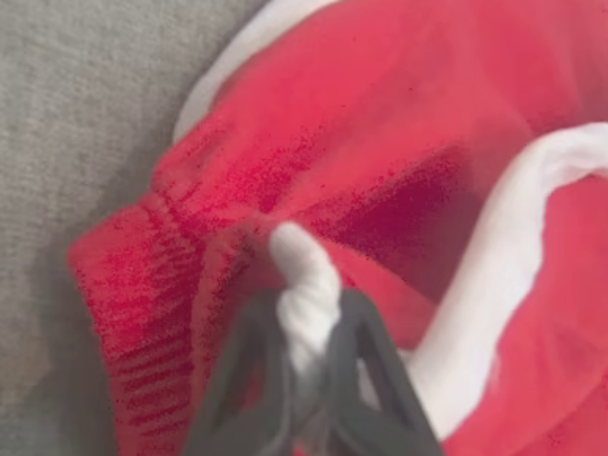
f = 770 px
(1) Where along the depth axis is pixel 3,430, counting from the camera, in inches?
Solution: It's roughly 4.3 in from the lens.
(2) Give me the difference in range between pixel 424,102 and pixel 189,222, the first being farther. [inches]
Solution: That's about 2.1 in.
(3) Along the viewing direction, how far away is pixel 217,77, in inches?
Solution: Maybe 6.1 in.
(4) Check which of pixel 165,200 and pixel 349,178 is farther from the camera.
Solution: I think pixel 349,178.
(5) If I'm looking through this camera, how far away is pixel 395,129, in inches?
Solution: It's about 6.5 in away.
(6) Estimate, in the real 3D scene, the distance from pixel 217,77 to pixel 189,222. [inches]
Solution: Around 1.7 in.
